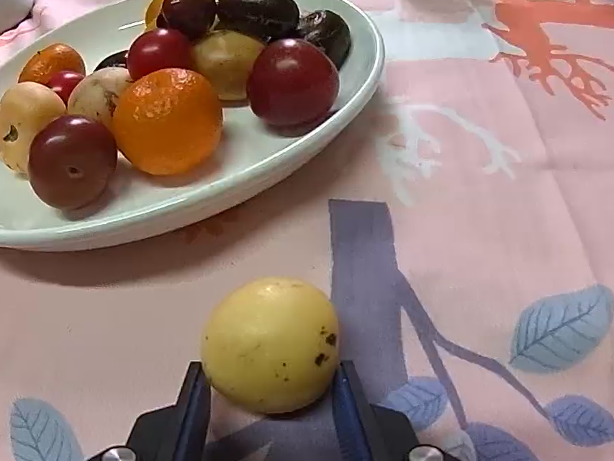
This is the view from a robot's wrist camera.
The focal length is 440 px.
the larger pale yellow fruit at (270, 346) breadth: 3.7 cm
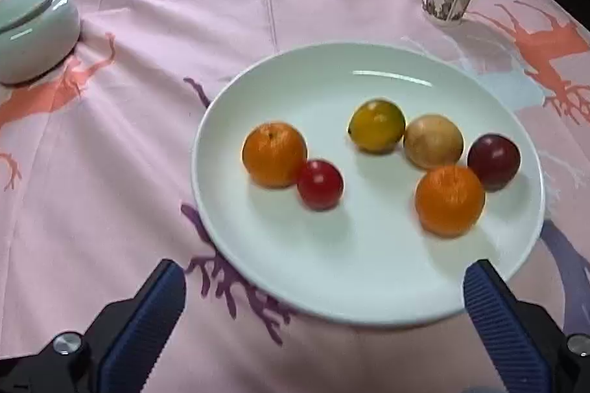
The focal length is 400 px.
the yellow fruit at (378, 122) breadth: 3.8 cm
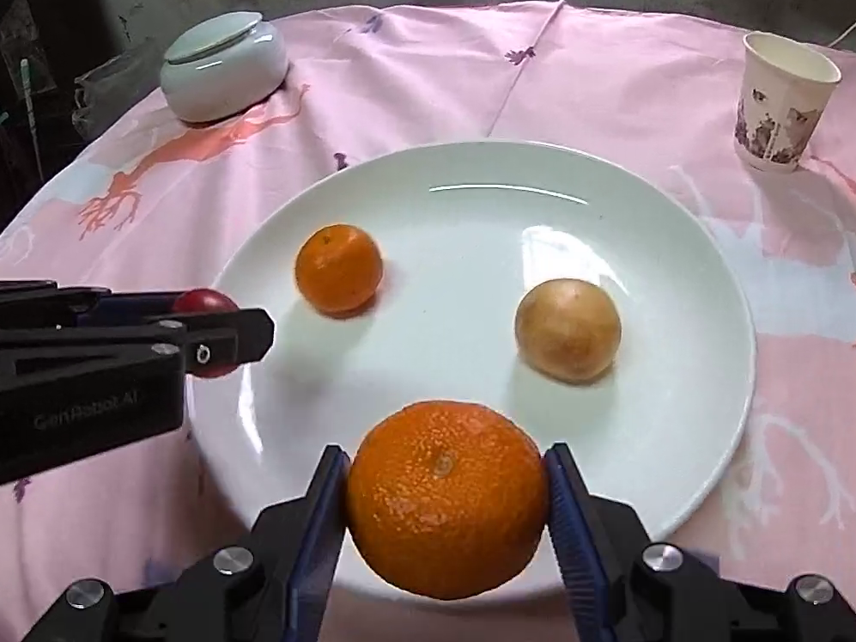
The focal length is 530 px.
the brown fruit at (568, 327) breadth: 4.4 cm
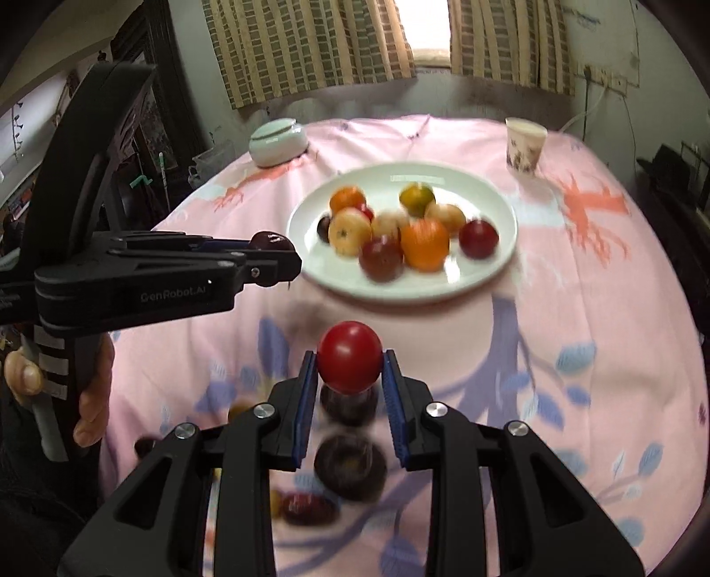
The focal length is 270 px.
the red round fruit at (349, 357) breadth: 2.9 cm
